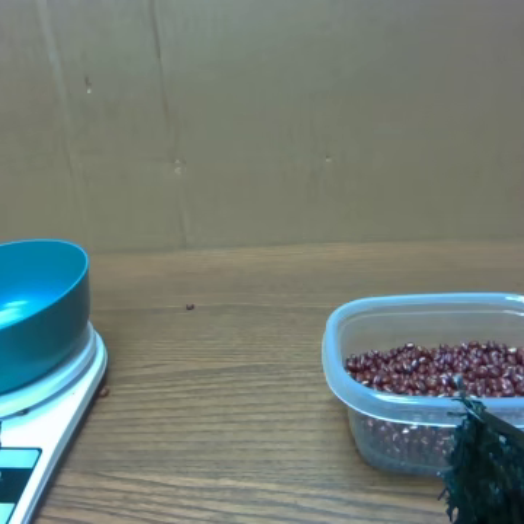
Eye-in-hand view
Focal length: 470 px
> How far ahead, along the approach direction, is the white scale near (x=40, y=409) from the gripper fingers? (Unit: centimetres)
roughly 19.8cm
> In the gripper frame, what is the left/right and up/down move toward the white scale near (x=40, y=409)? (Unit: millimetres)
left by 141mm / down by 175mm
